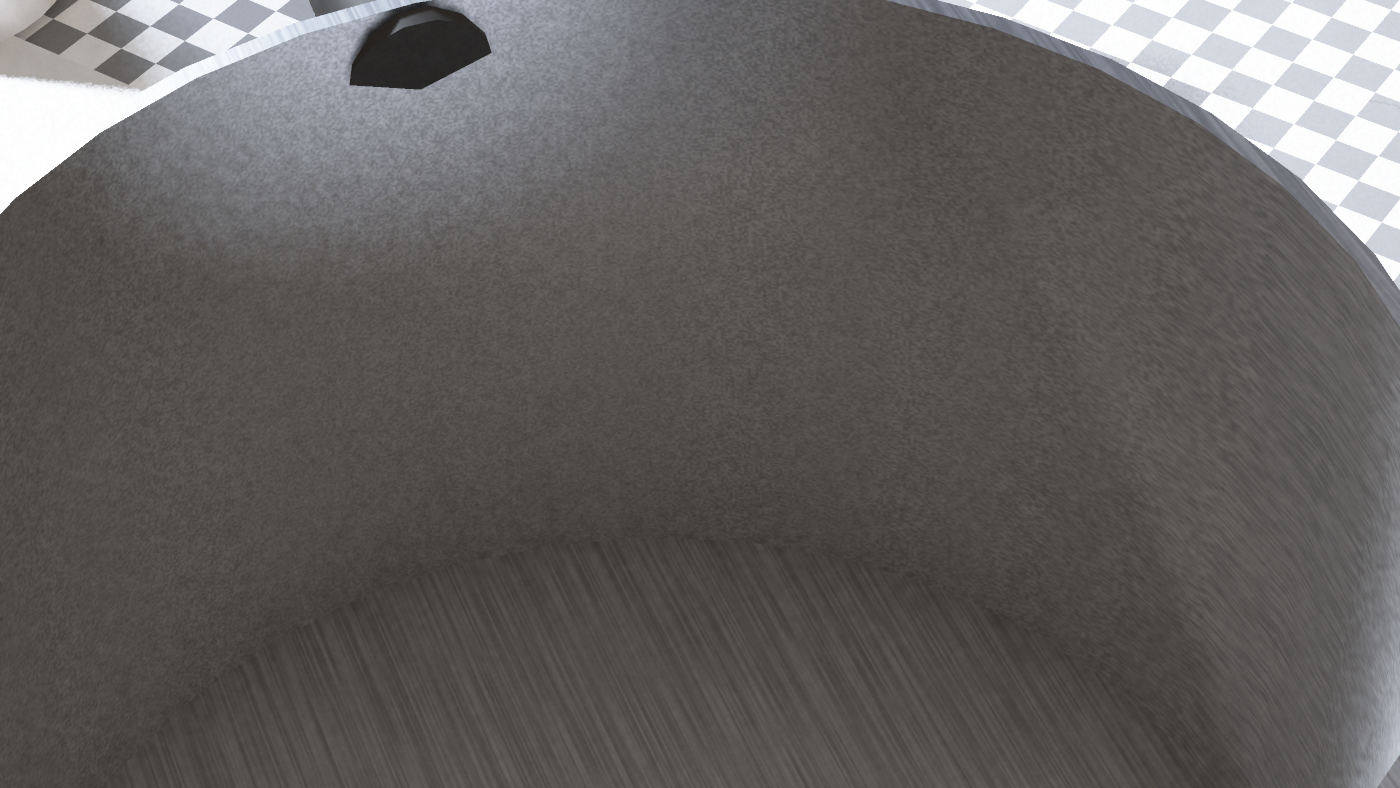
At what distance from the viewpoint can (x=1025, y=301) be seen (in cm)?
49.5

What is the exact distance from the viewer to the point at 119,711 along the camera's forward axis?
1.666ft

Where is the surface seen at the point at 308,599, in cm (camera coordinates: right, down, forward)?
(-6.3, 3.3, 53.3)

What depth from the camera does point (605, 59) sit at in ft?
1.595

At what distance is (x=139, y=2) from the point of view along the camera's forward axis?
66.6cm

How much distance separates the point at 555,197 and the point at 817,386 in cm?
5.4

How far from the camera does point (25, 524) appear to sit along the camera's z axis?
466 millimetres

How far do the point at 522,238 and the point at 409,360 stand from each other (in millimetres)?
27

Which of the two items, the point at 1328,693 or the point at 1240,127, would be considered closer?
the point at 1328,693

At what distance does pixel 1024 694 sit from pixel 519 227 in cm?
10.9

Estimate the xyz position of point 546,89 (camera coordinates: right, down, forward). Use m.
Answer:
(-0.022, -0.045, 0.489)

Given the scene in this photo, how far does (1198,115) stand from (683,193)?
0.282 ft

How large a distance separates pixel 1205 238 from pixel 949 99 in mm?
44

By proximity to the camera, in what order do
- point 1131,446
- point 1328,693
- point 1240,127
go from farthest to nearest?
point 1240,127
point 1131,446
point 1328,693

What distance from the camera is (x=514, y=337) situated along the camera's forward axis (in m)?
0.518

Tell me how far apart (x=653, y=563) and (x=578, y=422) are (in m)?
0.030

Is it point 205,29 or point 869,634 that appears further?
point 205,29

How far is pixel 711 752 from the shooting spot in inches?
20.34

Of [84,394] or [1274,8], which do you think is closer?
[84,394]

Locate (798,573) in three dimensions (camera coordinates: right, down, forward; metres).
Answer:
(0.016, 0.029, 0.545)

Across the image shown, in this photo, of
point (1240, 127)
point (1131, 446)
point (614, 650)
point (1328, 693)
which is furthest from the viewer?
point (1240, 127)

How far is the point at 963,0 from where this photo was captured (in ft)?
2.190

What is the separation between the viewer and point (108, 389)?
1.556 feet
